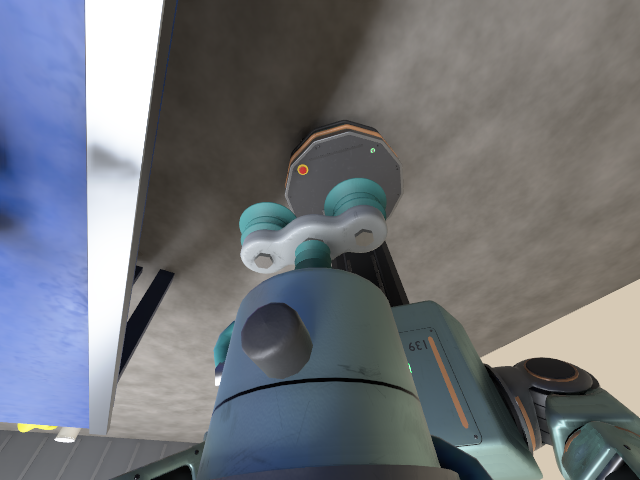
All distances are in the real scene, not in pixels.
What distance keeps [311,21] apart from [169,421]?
5408 mm

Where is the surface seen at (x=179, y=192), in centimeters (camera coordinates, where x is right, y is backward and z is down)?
(-79.7, -139.5, -26.9)

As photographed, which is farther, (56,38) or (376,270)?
(376,270)

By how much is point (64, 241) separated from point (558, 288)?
3093 mm

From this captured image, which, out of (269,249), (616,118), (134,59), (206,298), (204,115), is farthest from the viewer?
(206,298)

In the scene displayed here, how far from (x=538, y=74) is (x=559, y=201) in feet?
2.812

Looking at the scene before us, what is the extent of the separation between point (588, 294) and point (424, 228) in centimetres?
191.0

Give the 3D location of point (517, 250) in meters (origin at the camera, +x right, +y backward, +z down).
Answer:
(1.461, -1.819, 0.078)

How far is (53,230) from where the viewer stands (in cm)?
44.9

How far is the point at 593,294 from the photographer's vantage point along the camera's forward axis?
222.7 cm

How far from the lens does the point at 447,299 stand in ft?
7.132

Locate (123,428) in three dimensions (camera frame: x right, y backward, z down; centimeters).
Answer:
(-327.9, -410.4, 314.6)

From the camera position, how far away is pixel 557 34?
1016mm

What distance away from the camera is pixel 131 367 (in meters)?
2.725

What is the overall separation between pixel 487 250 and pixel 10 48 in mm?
2218

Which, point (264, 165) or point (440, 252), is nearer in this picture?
point (264, 165)

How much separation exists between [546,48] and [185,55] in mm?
1513

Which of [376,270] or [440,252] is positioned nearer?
[376,270]

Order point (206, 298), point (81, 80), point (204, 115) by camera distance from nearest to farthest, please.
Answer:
point (81, 80)
point (204, 115)
point (206, 298)

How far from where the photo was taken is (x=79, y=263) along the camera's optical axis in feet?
1.653

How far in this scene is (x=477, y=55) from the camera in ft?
3.441

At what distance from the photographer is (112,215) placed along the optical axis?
412 millimetres

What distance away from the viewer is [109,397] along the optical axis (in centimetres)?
90.6
